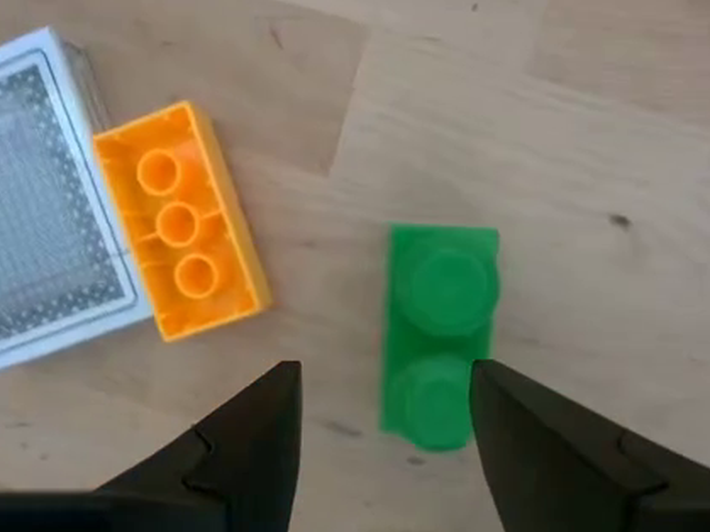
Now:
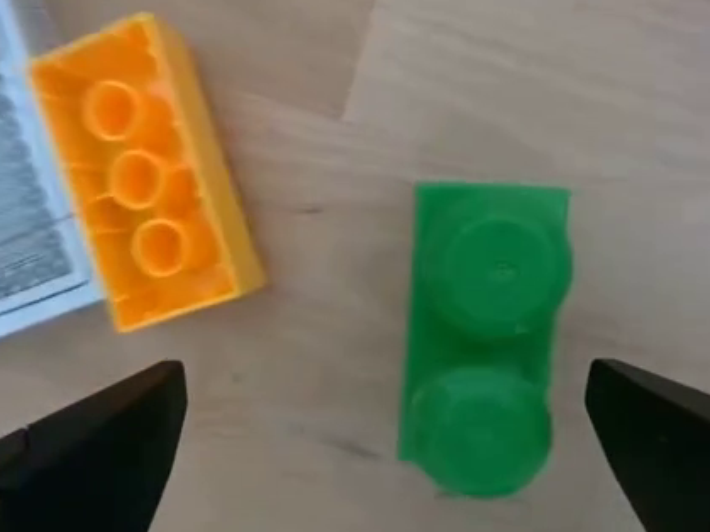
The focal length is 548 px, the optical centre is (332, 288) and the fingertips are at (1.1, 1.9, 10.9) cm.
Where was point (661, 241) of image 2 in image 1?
[566, 264]
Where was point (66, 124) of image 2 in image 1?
[122, 182]
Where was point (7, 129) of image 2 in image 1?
[70, 185]
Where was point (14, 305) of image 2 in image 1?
[74, 323]
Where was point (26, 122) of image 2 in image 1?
[85, 180]
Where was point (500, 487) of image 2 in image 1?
[458, 442]
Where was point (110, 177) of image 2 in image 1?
[156, 222]
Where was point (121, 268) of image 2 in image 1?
[164, 292]
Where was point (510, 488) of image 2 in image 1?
[463, 443]
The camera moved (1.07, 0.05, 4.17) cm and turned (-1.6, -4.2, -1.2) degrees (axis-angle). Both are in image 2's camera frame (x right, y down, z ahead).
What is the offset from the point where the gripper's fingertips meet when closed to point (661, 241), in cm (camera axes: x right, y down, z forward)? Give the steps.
In image 1: (566, 264)
Lens distortion: small
Without the rotation = (566, 264) rotated by (1.6, 4.2, 1.2) degrees = (616, 253)
Parallax in x = 616 − 661 = -45 px
Pixels from centre = 616 − 332 = 284 px
Depth = (focal length × move right − pixels from centre × move ahead) ÷ parallax = (548 × 1.07 − 284 × 4.17) ÷ (-45) = (586.36 − 1184.28) ÷ (-45) = -597.92 ÷ (-45) = 13.3 cm
Right of the camera = (x − centre x) × depth ÷ focal length = (661 − 332) × 13.3 ÷ 548 = 8.0 cm
Down from the camera = (y − centre y) × depth ÷ focal length = (241 − 288) × 13.3 ÷ 548 = -1.1 cm
From the fingertips = (right, down, depth) − fingertips = (8.0, -1.1, 13.3) − (1.1, 1.9, 10.9) = (6.9, -3.0, 2.4) cm
Between the fingers? no
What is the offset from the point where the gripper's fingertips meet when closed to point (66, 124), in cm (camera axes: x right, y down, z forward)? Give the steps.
In image 1: (122, 182)
Lens distortion: small
Without the rotation = (122, 182) rotated by (1.6, 4.2, 1.2) degrees = (168, 165)
Parallax in x = 168 − 66 = 102 px
Pixels from centre = 168 − 332 = -164 px
Depth = (focal length × move right − pixels from centre × move ahead) ÷ parallax = (548 × 1.07 − (-164) × 4.17) ÷ 102 = (586.36 − (-683.88)) ÷ 102 = 1270.24 ÷ 102 = 12.5 cm
Right of the camera = (x − centre x) × depth ÷ focal length = (66 − 332) × 12.5 ÷ 548 = -6.1 cm
Down from the camera = (y − centre y) × depth ÷ focal length = (124 − 288) × 12.5 ÷ 548 = -3.7 cm
From the fingertips = (right, down, depth) − fingertips = (-6.1, -3.7, 12.5) − (1.1, 1.9, 10.9) = (-7.2, -5.6, 1.6) cm
Between the fingers? no
